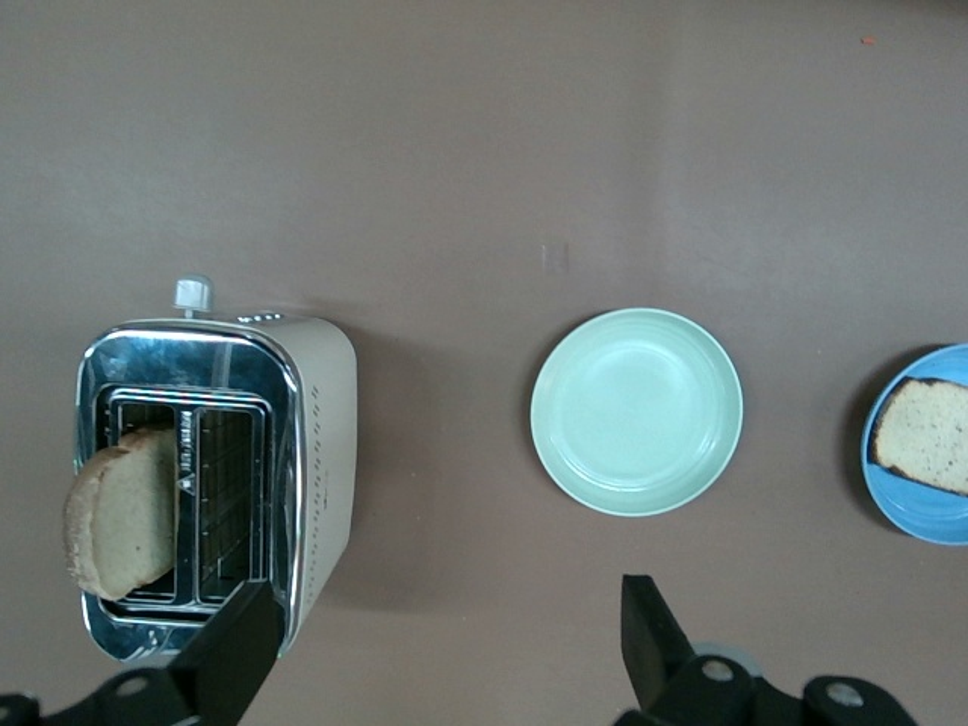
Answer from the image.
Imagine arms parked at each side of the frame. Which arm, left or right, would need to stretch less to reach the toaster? Left.
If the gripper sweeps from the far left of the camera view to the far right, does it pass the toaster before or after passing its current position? Before.
